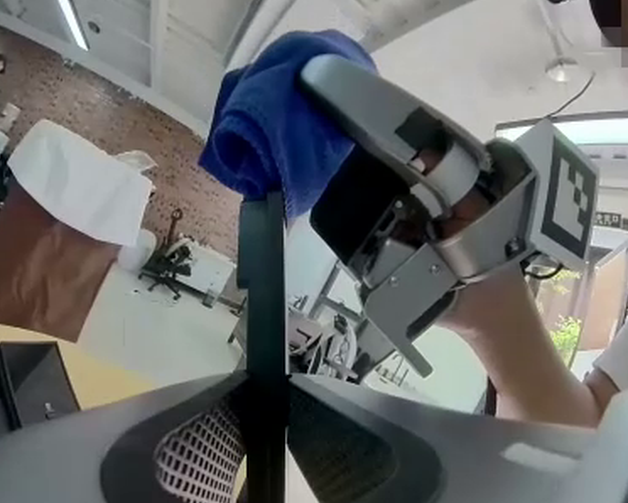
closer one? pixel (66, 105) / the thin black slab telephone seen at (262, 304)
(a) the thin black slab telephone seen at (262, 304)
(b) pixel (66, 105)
a
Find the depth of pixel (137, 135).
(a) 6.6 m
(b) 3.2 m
b
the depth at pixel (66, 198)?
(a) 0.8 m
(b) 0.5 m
b
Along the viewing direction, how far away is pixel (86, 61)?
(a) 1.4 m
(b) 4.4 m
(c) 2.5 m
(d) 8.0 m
c
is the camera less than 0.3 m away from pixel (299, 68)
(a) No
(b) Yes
b
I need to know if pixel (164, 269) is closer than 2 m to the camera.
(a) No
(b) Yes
a
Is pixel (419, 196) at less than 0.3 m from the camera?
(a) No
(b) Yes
b
